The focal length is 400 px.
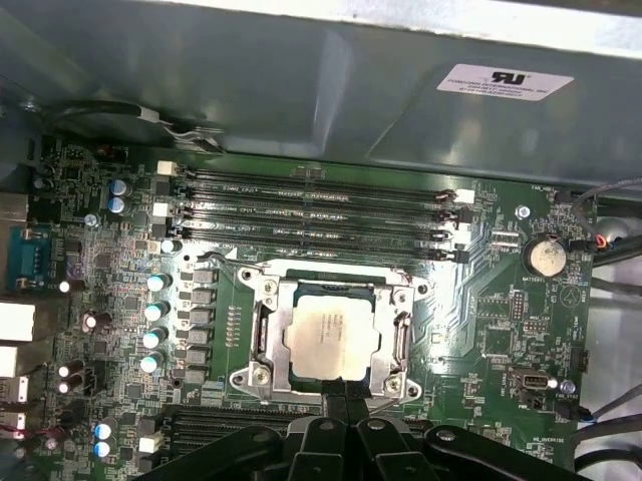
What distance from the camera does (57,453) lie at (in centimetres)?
20.8

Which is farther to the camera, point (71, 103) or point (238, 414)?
point (238, 414)

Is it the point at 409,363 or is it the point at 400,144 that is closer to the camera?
the point at 400,144

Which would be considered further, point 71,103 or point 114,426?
point 114,426

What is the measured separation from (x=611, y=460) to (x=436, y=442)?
20.1 cm

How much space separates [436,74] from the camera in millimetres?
104

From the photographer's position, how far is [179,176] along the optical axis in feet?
0.653

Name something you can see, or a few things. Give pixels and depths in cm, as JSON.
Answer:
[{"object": "coin battery", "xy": [548, 258], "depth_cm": 21.5}]

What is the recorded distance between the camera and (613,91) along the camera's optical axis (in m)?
0.104

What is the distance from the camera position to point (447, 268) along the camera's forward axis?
0.218 metres

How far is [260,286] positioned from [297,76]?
0.119 m

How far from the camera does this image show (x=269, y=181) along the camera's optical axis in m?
0.211

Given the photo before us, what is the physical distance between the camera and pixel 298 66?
0.361ft

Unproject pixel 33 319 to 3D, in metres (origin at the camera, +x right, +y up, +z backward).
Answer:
(-0.131, -0.034, -0.179)

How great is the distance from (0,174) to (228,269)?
104 mm

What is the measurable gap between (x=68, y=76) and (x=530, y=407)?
0.875 feet

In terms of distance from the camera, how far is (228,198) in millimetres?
210

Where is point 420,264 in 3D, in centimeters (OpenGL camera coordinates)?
(5.5, -1.0, -21.7)
